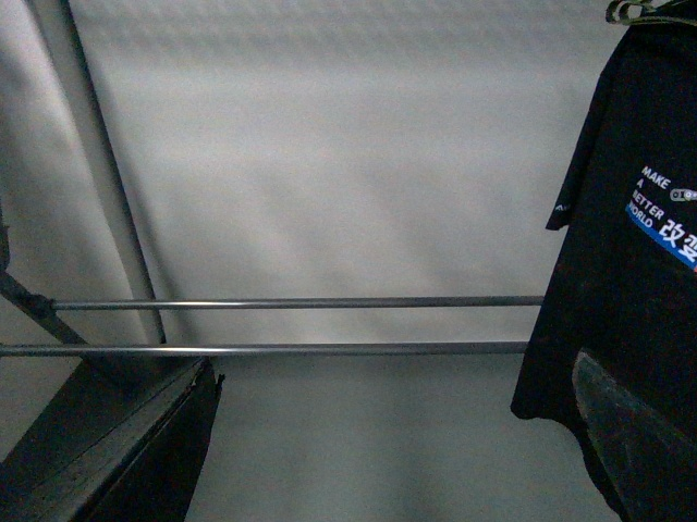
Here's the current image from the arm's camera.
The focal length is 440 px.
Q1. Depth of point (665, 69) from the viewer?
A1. 22.0 inches from the camera.

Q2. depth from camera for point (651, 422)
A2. 3.0 inches.

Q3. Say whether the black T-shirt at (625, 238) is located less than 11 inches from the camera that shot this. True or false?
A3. False

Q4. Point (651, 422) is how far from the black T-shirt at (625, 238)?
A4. Somewhere around 27.5 inches.

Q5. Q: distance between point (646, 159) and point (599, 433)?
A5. Somewhere around 26.2 inches.

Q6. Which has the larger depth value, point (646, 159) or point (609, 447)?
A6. Point (646, 159) is further away.

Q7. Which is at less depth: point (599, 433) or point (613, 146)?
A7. Point (599, 433) is in front.

